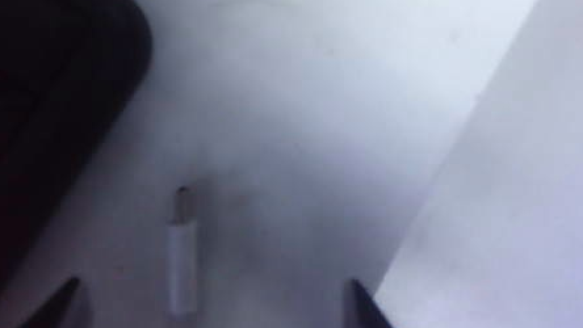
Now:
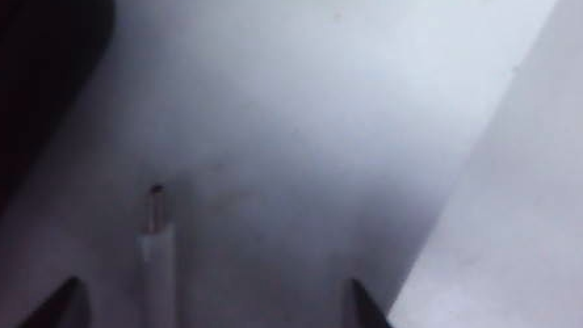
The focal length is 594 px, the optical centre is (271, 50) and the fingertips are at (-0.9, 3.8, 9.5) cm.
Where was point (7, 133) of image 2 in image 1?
[66, 141]
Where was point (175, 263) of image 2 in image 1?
[197, 253]
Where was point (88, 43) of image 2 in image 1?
[131, 71]
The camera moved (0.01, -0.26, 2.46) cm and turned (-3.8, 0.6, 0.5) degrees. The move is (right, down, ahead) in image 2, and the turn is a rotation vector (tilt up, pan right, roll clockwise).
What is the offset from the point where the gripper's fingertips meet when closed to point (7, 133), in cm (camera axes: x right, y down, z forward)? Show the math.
In image 1: (66, 141)
Lens distortion: small
Corrected for the turn = (66, 141) rotated by (3.8, -0.6, -0.5) degrees = (61, 103)
Parallax in x = 61 - 7 = 54 px
Pixels from centre = 61 - 271 = -210 px
Depth = (focal length * move right - pixels from centre * move ahead) / parallax = (594 * 0.01 - (-210) * 2.46) / 54 = (5.94 - (-516.6)) / 54 = 522.54 / 54 = 9.7 cm
Right of the camera = (x - centre x) * depth / focal length = (7 - 271) * 9.7 / 594 = -4.3 cm
Down from the camera = (y - centre y) * depth / focal length = (133 - 50) * 9.7 / 594 = 1.4 cm
Offset = (right, down, depth) - fingertips = (-4.3, 1.4, 9.7) - (-0.9, 3.8, 9.5) = (-3.4, -2.4, 0.2) cm
If I closed now, would that point be between the fingertips? no
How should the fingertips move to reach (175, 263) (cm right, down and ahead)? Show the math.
In image 1: (197, 253)
Lens distortion: small
Corrected for the turn = (197, 253) rotated by (3.8, -0.6, -0.5) degrees = (194, 211)
Parallax in y = 211 - 263 = -52 px
Pixels from centre = 211 - 50 = 161 px
Depth = (focal length * move down - pixels from centre * move ahead) / parallax = (594 * (-0.26) - 161 * 2.46) / (-52) = (-154.44 - 396.06) / (-52) = -550.5 / (-52) = 10.6 cm
Right of the camera = (x - centre x) * depth / focal length = (175 - 271) * 10.6 / 594 = -1.7 cm
Down from the camera = (y - centre y) * depth / focal length = (263 - 50) * 10.6 / 594 = 3.8 cm
Offset = (right, down, depth) - fingertips = (-1.7, 3.8, 10.6) - (-0.9, 3.8, 9.5) = (-0.8, 0.0, 1.1) cm
If I closed now, would that point be between the fingertips? maybe
